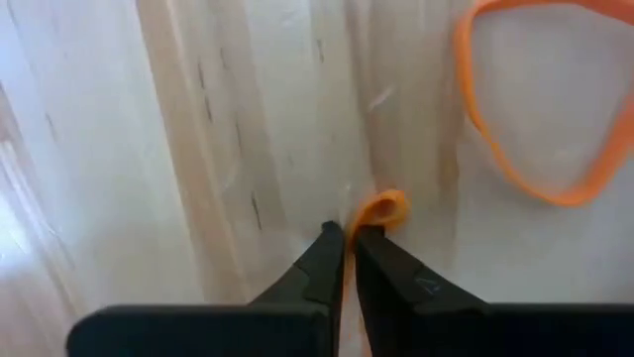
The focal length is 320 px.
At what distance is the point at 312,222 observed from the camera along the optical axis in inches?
3.92

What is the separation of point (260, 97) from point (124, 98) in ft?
0.121

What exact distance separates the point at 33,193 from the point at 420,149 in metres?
0.117

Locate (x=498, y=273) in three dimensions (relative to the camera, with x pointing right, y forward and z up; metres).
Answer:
(0.059, 0.105, -0.030)

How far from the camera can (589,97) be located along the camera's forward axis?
8.5 cm

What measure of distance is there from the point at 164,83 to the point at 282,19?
0.036m

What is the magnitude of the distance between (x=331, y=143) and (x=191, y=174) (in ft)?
0.138

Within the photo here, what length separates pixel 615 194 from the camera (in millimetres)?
95

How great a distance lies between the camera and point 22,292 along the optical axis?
0.363ft

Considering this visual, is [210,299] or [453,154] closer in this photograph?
[453,154]

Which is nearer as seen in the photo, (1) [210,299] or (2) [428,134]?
(2) [428,134]

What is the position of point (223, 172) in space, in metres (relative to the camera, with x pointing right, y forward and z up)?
(-0.028, 0.094, 0.003)

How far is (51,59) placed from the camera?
8.3cm

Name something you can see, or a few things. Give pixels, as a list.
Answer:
- small orange rubber band (382, 209)

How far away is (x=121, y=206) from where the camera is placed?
99 millimetres

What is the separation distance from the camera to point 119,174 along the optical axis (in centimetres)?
9.5

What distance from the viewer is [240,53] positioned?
0.082 metres
